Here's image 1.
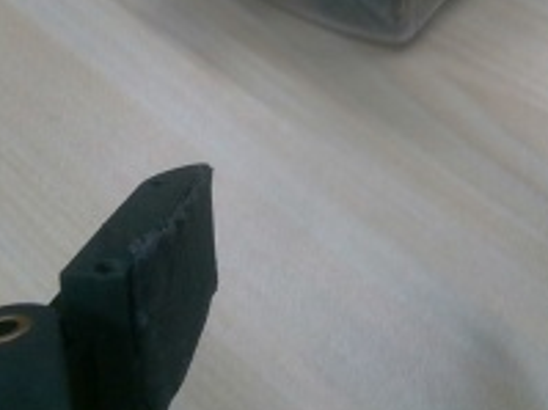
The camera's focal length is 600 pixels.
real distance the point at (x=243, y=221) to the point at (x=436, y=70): 6.9 cm.
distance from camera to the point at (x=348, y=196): 14.6 cm.
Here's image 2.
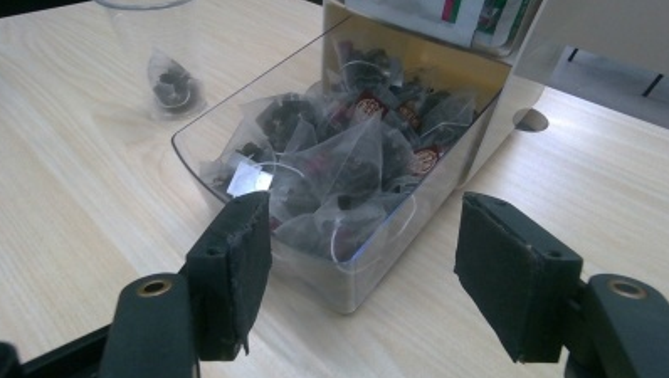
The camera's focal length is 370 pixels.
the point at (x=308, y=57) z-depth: 24.4 cm.
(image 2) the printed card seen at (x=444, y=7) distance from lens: 17.7 cm.
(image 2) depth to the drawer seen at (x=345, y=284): 15.9 cm.
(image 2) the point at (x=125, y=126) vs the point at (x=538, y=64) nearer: The point at (x=538, y=64).
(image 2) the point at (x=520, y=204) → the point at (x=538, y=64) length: 9.3 cm.
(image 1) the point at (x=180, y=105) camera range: 16.5 cm.
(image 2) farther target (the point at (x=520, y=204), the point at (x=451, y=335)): The point at (x=520, y=204).
